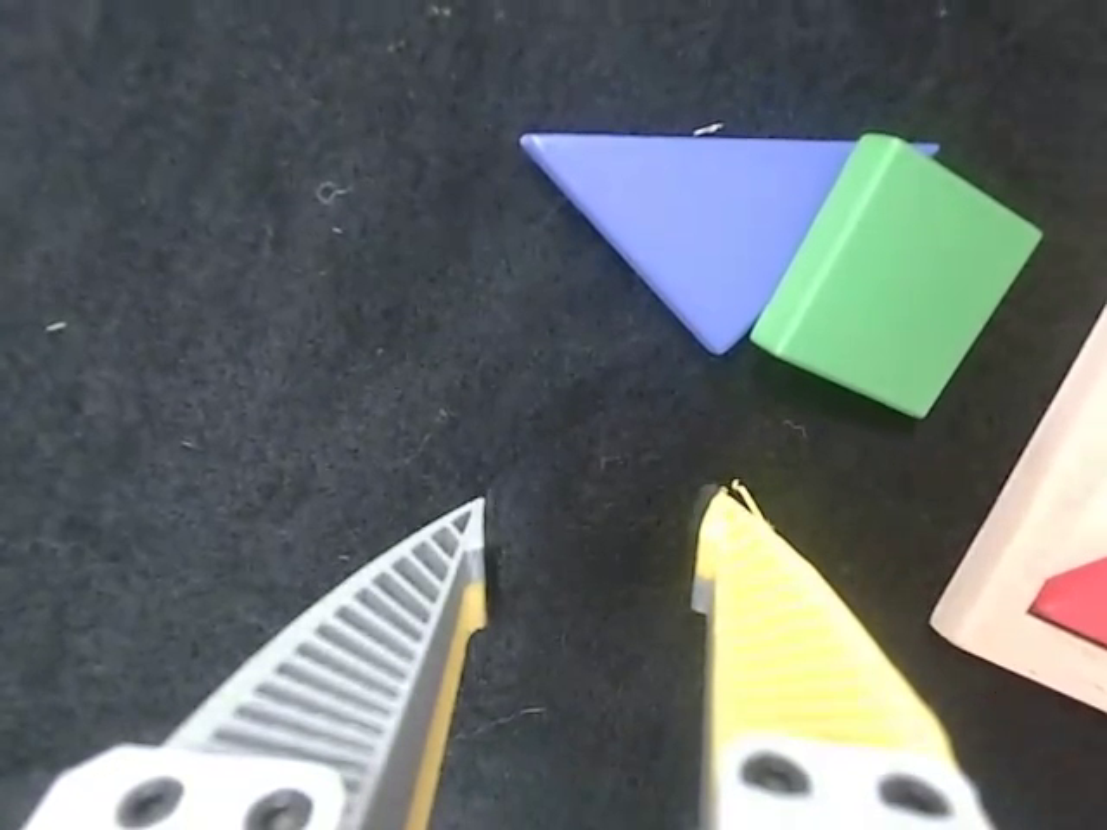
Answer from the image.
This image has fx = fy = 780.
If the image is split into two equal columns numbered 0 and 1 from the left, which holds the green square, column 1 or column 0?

Column 1.

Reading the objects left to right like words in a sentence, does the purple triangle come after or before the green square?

Before.

